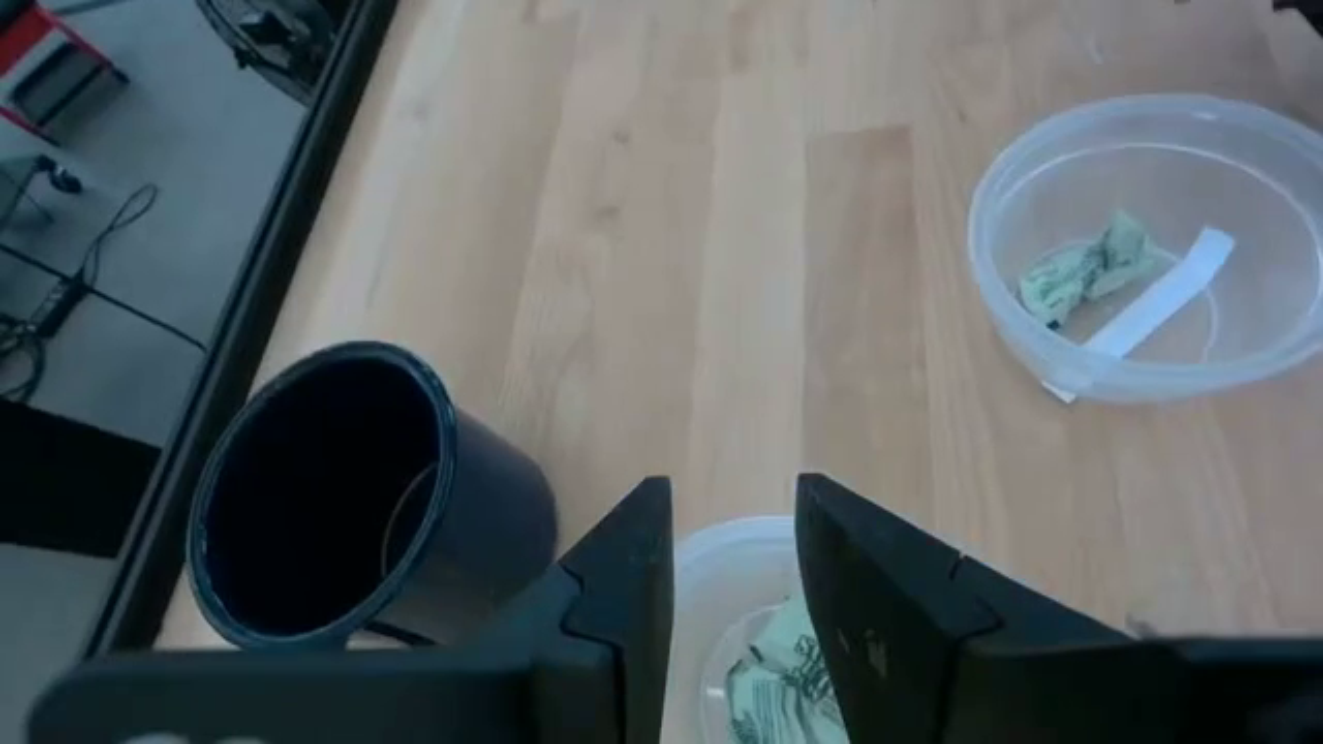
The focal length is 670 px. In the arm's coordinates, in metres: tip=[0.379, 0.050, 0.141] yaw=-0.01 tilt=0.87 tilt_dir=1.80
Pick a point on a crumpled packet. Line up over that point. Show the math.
Crumpled packet: at (776, 672)
Spot straight below the gripper: (809, 624)
Error right in the image ~ -0.011 m
Error up in the image ~ -0.016 m
Image right, in the arm's axes = (cos(yaw), sin(yaw)) = (cos(-0.01), sin(-0.01)) = (1.000, -0.010)
Image up, in the arm's axes = (-sin(yaw), cos(yaw)) = (0.010, 1.000)
Move = error right * image right + error up * image up = -0.011 * (1.000, -0.010) + (-0.016) * (0.010, 1.000) = (-0.011, -0.016) m
Target = tip + move = (0.379, 0.050) + (-0.011, -0.016) = (0.368, 0.034) m
Distance to move = sqrt((-0.011)**2 + (-0.016)**2) = 0.019 m
Lined up already (within 0.02 m)? 0.019 < 0.02, so yes
